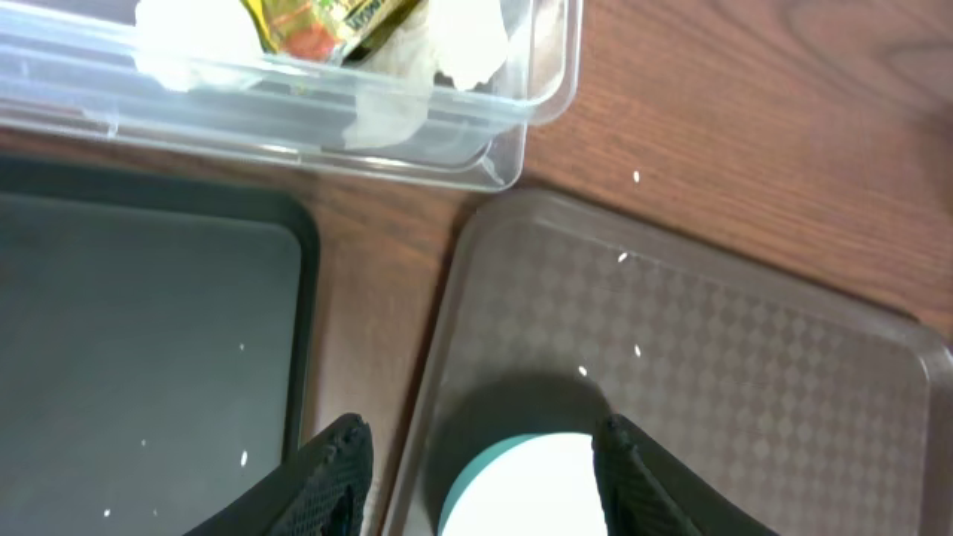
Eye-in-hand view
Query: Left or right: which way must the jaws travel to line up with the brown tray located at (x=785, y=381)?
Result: Right
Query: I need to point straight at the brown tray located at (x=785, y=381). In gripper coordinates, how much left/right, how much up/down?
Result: Right: 21.1 cm and down: 14.4 cm
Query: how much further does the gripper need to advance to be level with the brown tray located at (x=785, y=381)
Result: Approx. 19.3 cm
